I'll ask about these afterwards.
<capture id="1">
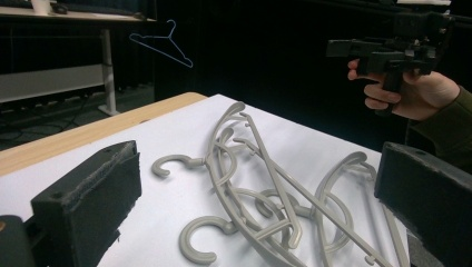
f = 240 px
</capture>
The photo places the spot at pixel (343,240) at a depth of 12 in.
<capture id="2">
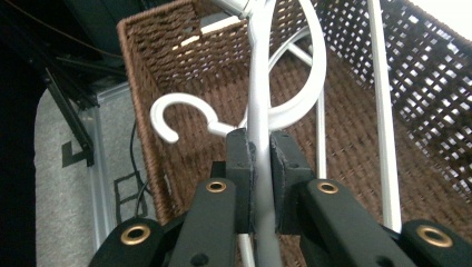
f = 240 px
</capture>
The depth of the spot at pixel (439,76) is 9 in.
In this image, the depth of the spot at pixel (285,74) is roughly 13 in.
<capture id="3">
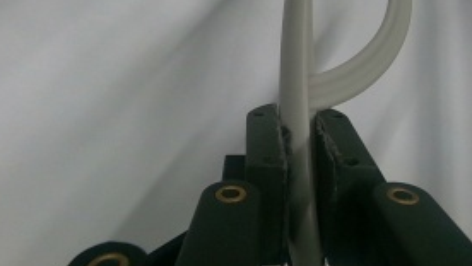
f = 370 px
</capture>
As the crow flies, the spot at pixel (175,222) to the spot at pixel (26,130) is 3 in.
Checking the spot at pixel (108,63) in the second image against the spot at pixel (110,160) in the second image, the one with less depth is the spot at pixel (110,160) in the second image.
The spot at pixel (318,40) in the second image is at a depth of 5 in.
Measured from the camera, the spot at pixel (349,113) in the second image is 12 in away.
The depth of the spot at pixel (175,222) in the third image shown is 6 in.
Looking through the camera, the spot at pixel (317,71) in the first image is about 42 in away.
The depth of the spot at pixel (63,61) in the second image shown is 41 in.
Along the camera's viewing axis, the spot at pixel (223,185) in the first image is 15 in out.
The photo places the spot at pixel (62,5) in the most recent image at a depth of 7 in.
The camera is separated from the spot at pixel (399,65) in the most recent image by 7 in.
